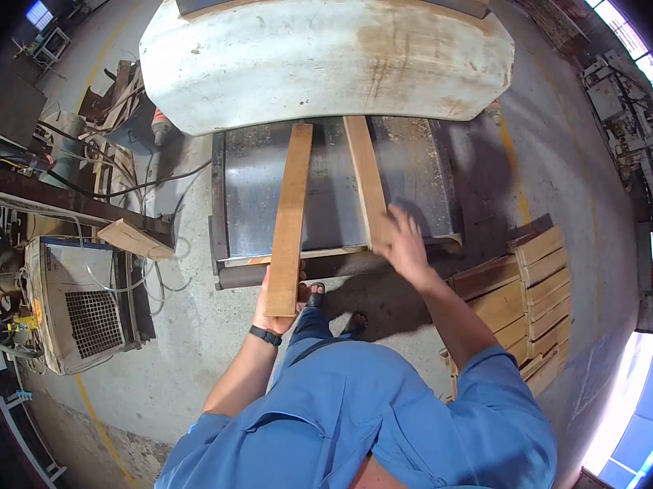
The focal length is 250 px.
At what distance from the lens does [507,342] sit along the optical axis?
1.15 metres

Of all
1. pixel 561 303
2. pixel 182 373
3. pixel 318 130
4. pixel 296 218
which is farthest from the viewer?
pixel 182 373

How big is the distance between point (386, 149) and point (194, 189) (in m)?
1.31

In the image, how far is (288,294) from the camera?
423 mm

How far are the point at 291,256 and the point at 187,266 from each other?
1.28 metres

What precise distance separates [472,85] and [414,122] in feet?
0.96

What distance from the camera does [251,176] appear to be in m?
0.63

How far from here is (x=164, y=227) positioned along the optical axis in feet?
4.56

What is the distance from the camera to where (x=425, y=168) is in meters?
0.67

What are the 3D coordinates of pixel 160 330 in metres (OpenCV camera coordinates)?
(-1.185, 0.592, 1.422)

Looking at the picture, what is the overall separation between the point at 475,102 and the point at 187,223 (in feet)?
5.38

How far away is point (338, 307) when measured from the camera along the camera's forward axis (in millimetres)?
1449

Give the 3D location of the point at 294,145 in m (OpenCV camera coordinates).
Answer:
(-0.076, -0.234, 0.559)

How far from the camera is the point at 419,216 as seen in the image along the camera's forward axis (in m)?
0.65

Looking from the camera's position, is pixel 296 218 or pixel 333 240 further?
pixel 333 240

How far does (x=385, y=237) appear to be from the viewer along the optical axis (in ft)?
1.84

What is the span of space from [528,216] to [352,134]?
6.233 feet

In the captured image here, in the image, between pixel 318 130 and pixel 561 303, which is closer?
pixel 318 130

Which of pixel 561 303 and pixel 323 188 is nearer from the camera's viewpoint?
pixel 323 188

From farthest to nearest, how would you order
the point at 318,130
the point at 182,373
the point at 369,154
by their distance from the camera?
the point at 182,373
the point at 318,130
the point at 369,154

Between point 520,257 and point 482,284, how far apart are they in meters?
0.36

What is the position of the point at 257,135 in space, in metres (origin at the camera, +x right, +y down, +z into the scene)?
(-0.193, -0.309, 0.643)

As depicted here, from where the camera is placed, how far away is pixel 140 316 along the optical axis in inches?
50.36
